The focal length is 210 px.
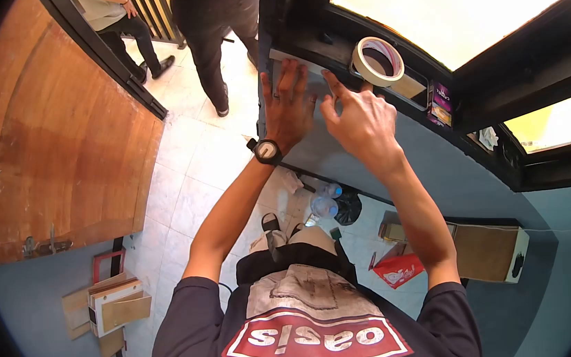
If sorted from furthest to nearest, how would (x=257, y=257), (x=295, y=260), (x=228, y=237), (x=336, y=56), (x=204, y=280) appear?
(x=257, y=257), (x=295, y=260), (x=228, y=237), (x=336, y=56), (x=204, y=280)

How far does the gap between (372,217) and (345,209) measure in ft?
0.819

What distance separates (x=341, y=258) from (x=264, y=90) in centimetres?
49.0

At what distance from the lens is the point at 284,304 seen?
10.17 inches

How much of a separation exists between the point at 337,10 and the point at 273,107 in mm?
223

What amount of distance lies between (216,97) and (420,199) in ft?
4.168

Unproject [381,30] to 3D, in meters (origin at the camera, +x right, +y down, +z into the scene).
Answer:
(0.165, -0.259, 0.278)

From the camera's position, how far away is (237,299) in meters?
0.320

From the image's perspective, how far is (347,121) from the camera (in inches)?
10.94

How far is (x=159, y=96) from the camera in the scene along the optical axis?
1436mm

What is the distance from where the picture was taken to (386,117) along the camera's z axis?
0.870 ft

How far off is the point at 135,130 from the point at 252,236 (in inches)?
39.43

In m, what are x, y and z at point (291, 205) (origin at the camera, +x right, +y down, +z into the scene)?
(0.039, 0.181, 1.426)

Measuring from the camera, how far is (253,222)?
1.369 meters

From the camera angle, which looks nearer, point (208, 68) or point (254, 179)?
point (254, 179)

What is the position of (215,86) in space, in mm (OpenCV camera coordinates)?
(-425, -542, 1139)

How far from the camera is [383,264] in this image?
1.316 meters

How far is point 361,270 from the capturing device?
4.700ft

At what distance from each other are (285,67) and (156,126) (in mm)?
1294

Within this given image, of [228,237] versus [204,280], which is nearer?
[204,280]

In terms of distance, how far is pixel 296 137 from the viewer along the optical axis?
1.379ft

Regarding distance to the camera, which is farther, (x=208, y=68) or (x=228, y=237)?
(x=208, y=68)

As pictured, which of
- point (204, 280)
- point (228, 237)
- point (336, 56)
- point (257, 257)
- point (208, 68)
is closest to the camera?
point (204, 280)
